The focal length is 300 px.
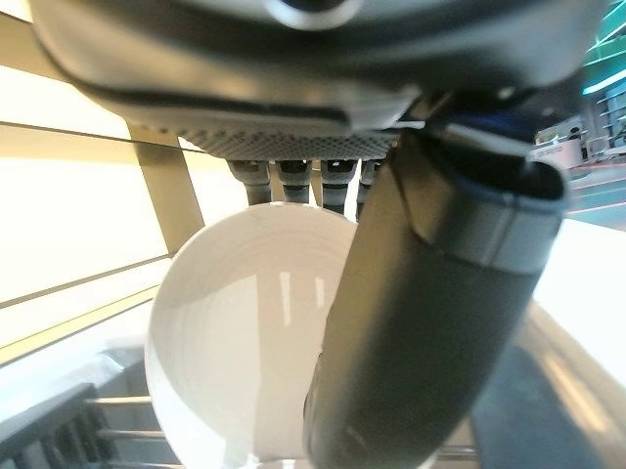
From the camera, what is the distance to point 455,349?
6.1cm

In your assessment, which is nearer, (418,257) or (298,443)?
(418,257)

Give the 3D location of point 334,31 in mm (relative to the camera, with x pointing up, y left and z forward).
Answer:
(29, -1, 40)

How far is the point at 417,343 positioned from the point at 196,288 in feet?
0.377

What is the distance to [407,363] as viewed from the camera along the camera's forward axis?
0.063 m

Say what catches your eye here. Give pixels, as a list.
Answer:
- white plate (234, 352)

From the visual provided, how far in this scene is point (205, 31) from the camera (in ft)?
0.131

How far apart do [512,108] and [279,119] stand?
41mm

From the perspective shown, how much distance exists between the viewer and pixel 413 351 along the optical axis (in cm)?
6.2

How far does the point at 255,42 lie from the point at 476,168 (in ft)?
0.133

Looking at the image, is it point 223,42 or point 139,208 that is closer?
point 223,42

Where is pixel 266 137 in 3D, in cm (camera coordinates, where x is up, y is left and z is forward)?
(2.5, 1.4, 6.7)

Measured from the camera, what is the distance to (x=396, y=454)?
2.88 inches

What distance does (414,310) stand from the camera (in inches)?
2.31

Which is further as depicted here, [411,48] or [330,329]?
[330,329]

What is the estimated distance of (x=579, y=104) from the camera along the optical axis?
5.2 centimetres

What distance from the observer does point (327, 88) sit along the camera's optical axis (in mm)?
48

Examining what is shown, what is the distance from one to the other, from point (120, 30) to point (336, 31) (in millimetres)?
29
